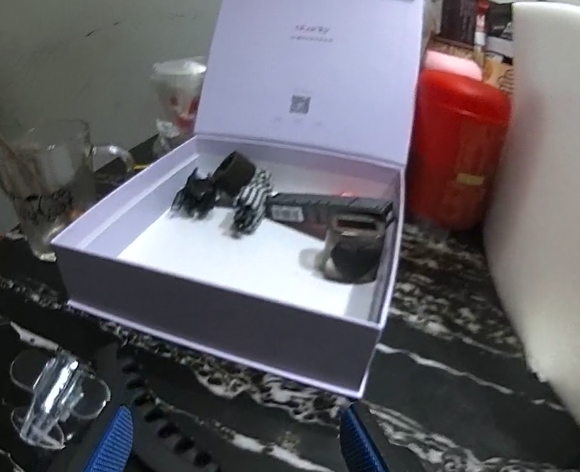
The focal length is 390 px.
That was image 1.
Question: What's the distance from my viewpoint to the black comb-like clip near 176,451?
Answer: About 163mm

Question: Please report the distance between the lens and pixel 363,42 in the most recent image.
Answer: About 364mm

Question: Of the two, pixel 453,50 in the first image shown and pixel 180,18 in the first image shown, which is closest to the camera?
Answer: Pixel 453,50 in the first image shown

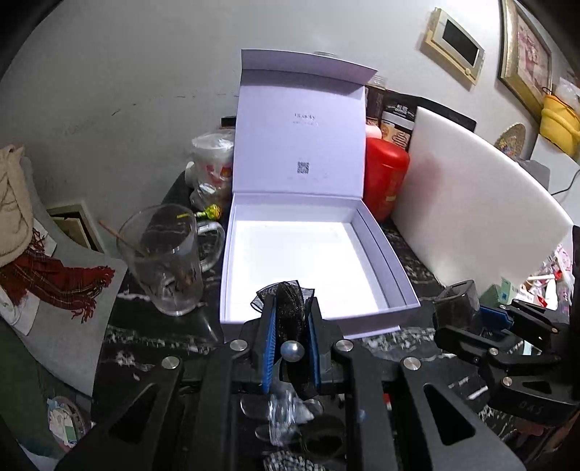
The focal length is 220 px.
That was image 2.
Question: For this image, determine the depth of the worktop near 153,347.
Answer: About 203mm

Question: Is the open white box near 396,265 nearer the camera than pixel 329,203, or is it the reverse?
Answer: The open white box near 396,265

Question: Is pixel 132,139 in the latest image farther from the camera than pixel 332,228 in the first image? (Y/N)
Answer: Y

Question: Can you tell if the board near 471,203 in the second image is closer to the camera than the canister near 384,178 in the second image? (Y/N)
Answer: Y

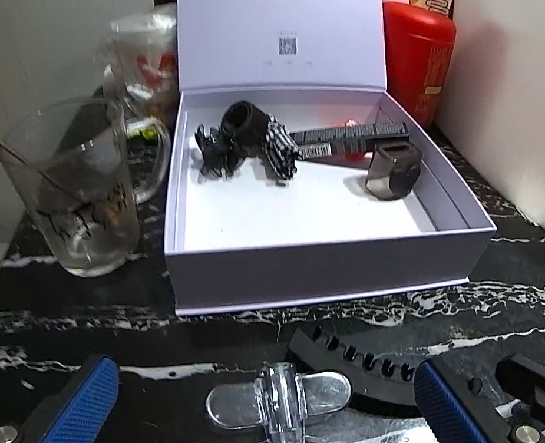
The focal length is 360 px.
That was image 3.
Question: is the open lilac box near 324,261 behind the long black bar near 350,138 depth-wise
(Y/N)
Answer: N

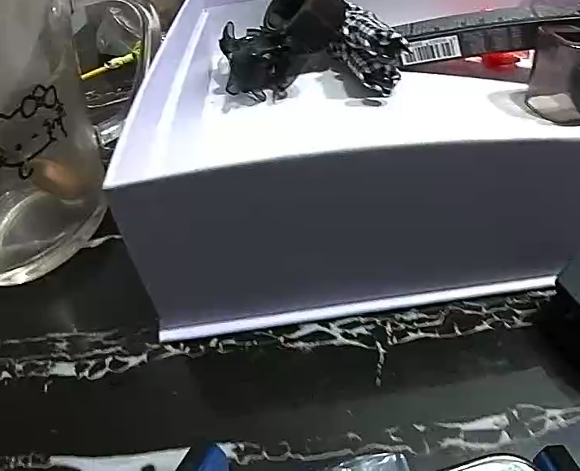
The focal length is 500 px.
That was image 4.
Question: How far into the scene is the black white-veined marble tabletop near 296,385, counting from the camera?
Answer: About 136mm

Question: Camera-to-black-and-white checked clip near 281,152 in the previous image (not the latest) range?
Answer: About 317mm

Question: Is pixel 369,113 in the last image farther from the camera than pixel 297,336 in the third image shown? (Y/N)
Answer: Y

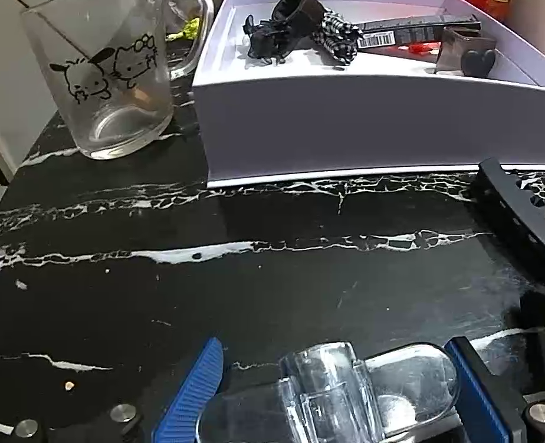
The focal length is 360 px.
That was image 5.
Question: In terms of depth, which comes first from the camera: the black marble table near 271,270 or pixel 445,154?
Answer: The black marble table near 271,270

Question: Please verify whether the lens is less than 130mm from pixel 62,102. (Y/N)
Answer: N

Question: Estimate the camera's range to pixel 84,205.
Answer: About 191mm

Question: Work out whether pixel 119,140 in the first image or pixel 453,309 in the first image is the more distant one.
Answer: Pixel 119,140 in the first image

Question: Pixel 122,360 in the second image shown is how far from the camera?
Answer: About 180mm

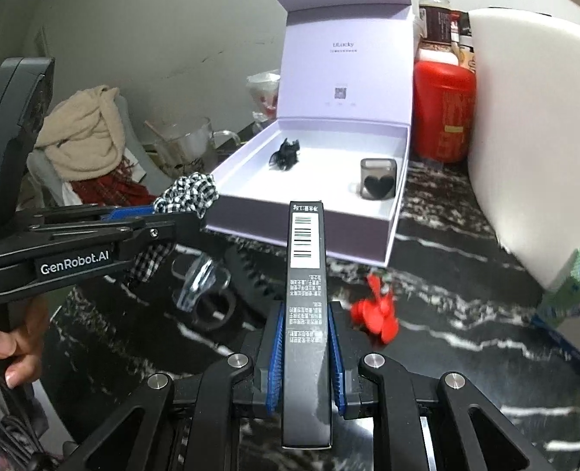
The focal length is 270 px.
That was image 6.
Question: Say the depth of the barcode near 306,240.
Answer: About 127mm

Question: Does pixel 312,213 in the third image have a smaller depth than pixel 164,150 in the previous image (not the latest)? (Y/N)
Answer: N

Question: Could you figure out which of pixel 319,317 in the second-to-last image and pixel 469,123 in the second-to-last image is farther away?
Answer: Pixel 469,123 in the second-to-last image

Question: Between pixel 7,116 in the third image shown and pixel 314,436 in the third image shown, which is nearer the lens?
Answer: Pixel 314,436 in the third image shown

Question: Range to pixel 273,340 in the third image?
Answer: About 220mm

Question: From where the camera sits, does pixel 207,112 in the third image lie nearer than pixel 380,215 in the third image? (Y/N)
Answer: N

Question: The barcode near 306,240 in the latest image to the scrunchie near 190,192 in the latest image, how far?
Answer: About 93mm

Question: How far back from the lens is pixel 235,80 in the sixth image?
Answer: About 669mm

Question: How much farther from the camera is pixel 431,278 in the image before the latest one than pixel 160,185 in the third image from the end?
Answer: 26mm

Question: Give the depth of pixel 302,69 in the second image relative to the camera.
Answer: About 293mm

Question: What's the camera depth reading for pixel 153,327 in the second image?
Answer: About 222mm

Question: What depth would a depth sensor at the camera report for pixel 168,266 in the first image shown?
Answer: About 306mm

